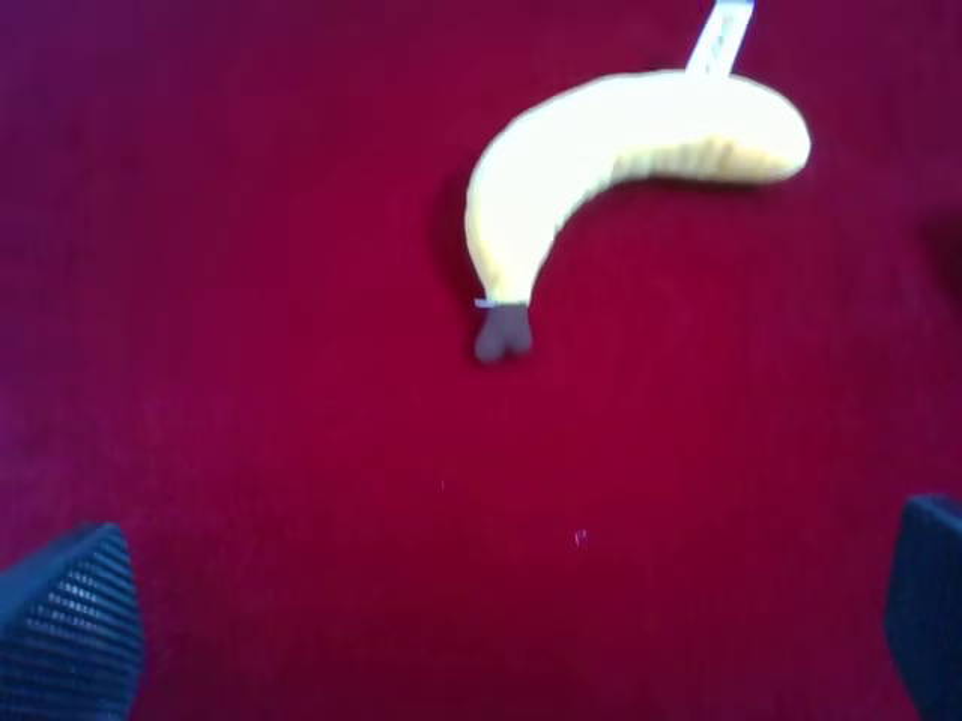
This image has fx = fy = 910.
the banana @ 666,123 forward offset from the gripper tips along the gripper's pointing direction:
13 inches.
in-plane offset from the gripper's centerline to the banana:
Right by 3 inches, up by 0 inches.
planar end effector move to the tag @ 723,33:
Right by 5 inches, up by 2 inches.
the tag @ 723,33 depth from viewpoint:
17 inches.
